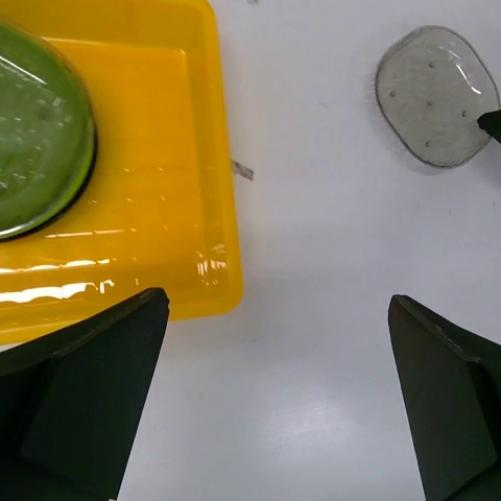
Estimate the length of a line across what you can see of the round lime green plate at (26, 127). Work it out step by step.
Actual span: about 13.5 cm
Edge pixels: (26, 33), (26, 232)
Apparent span = 232 - 33 = 199 px
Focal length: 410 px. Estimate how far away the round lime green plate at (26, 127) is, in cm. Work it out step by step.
Depth = focal length * actual span / apparent span = 410 * 13.5 / 199 = 27.8 cm
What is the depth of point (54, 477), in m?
0.08
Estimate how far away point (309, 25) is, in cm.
41.5
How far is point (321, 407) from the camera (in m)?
0.40
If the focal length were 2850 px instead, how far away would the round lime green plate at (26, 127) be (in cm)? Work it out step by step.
Depth = focal length * actual span / apparent span = 2850 * 13.5 / 199 = 193.3 cm
